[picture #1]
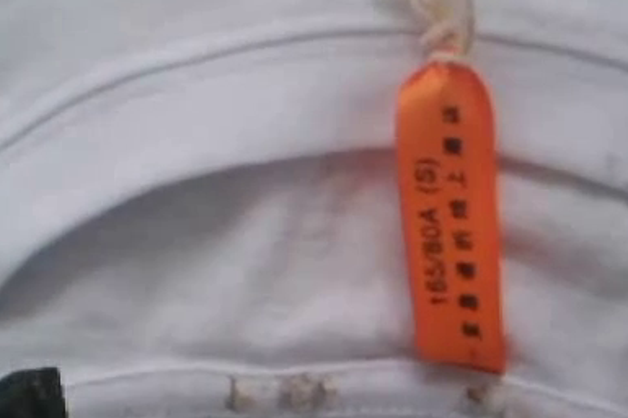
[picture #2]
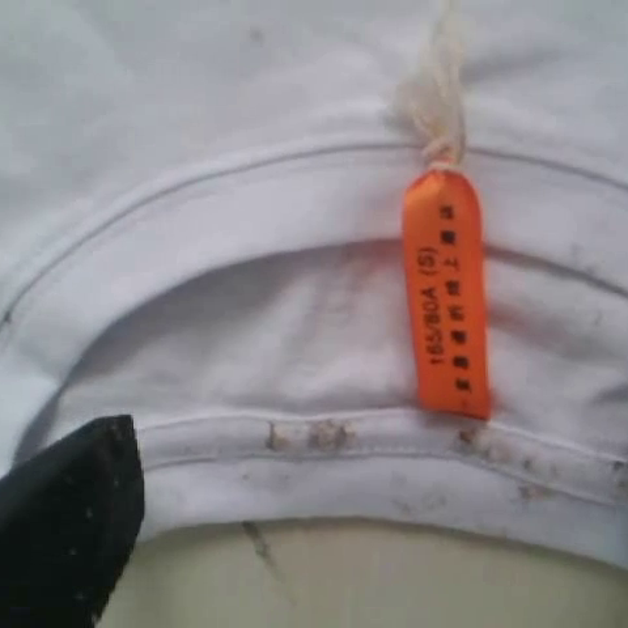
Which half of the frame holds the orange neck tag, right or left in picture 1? right
